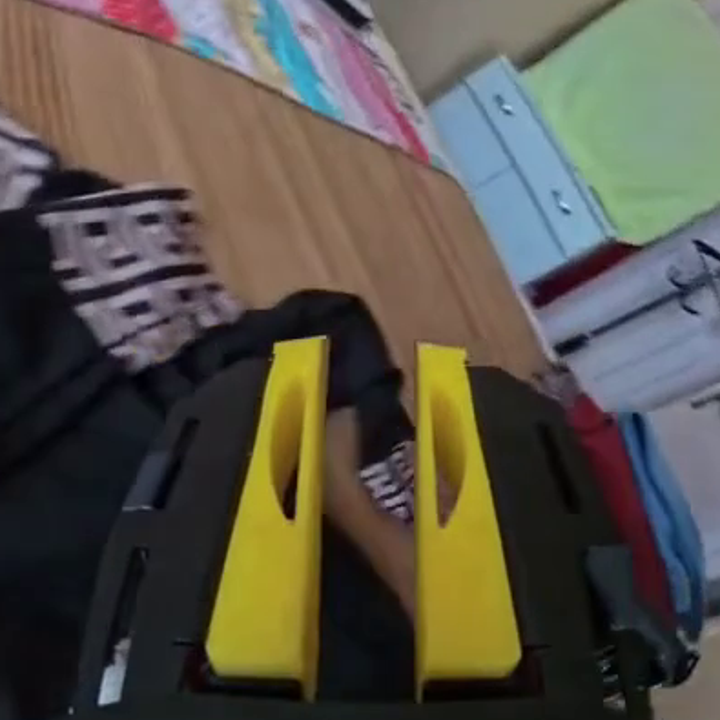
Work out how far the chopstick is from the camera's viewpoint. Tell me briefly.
No chopstick in view, so I can't say.
Camera distance of the green cloth? Use a full sentence.
The camera sees the green cloth at a depth of 2.087 m.
